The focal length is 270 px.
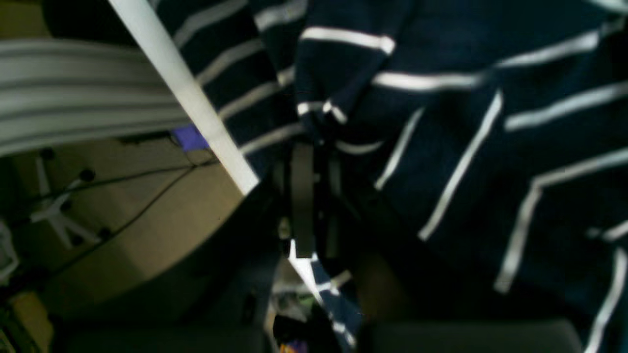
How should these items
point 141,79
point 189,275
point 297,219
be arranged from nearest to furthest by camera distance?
point 189,275 < point 297,219 < point 141,79

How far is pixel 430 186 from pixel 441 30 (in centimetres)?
7.4

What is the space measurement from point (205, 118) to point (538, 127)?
0.20 m

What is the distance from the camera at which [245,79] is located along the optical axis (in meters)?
0.15

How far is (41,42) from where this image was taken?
17.8 centimetres

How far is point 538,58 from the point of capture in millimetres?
118

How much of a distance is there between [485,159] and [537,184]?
0.096 ft

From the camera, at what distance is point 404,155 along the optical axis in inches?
5.41

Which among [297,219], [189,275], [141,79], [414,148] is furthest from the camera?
[141,79]

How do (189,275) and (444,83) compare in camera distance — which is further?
(444,83)

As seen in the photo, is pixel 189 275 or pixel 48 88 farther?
pixel 48 88

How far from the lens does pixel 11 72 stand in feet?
0.52

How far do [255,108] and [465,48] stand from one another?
0.363 feet

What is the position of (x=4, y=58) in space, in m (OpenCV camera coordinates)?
(-0.188, -0.072, 0.158)

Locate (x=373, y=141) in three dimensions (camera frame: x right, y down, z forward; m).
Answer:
(0.030, -0.018, 0.139)

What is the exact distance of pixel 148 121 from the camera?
0.830ft

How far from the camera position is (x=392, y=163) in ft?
0.46

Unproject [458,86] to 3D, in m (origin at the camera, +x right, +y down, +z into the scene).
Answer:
(0.068, -0.043, 0.126)

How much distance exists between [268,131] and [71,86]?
15.1 centimetres

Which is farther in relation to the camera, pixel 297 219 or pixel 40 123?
pixel 40 123

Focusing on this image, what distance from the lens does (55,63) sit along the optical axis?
0.592 feet

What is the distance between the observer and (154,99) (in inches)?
9.32

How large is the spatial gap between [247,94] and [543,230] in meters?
0.17
